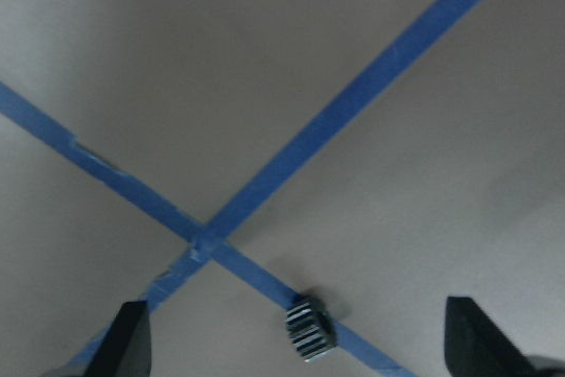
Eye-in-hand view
Teleop here, how wide is the small black toothed bearing gear so I can set the jaws in cm?

1.8 cm.

